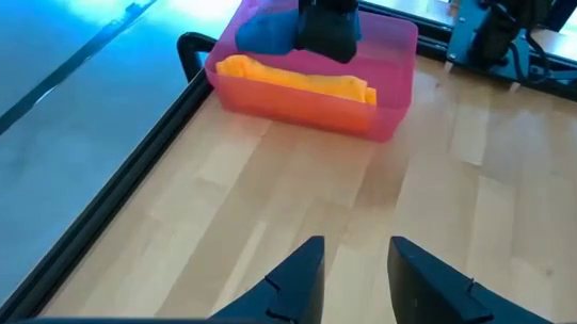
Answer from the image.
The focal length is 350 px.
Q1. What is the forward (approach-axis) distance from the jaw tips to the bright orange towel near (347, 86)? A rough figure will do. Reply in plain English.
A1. 36 centimetres or so.

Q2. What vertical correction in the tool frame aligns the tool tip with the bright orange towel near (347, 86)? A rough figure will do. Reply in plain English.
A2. A correction of 4 centimetres up.

